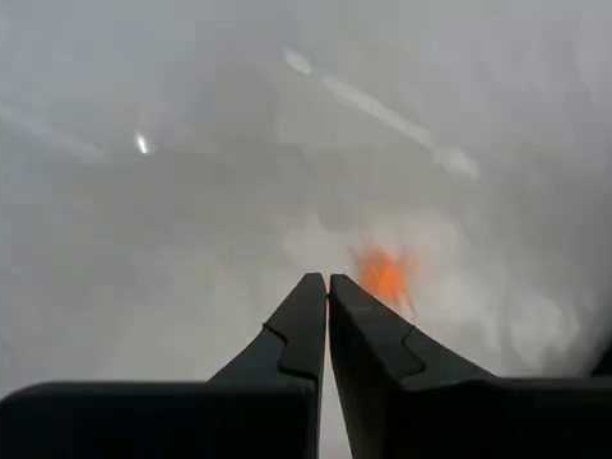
The spot at (408, 315) is more remote from the camera than the spot at (293, 58) by 34 mm.
Measured from the camera, the closer of the spot at (140, 181) and the spot at (250, 379) is the spot at (250, 379).
When the spot at (140, 98) and the spot at (167, 365) are compared by camera distance, the farther is the spot at (167, 365).
The camera is separated from the spot at (330, 384) by 179 mm.
The real-world distance between the spot at (293, 58) and the spot at (330, 384) is approximately 132 mm.
